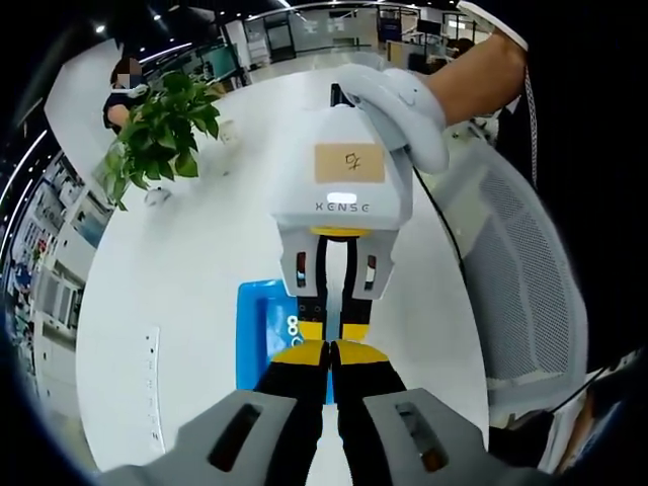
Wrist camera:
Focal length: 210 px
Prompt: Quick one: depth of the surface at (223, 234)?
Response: 40.9 centimeters

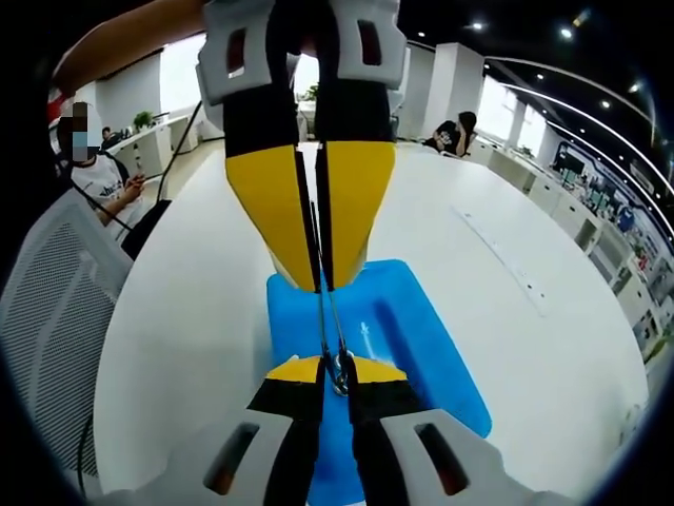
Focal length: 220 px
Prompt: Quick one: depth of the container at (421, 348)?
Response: 16.7 centimeters

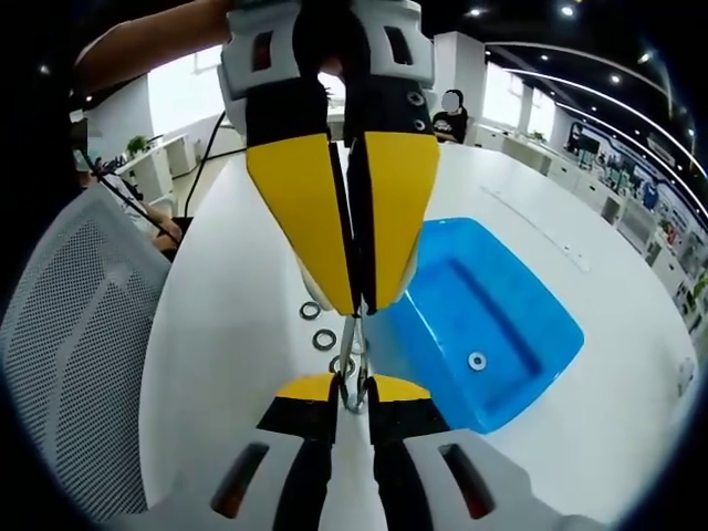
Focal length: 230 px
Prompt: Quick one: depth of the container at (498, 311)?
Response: 18.8 centimeters

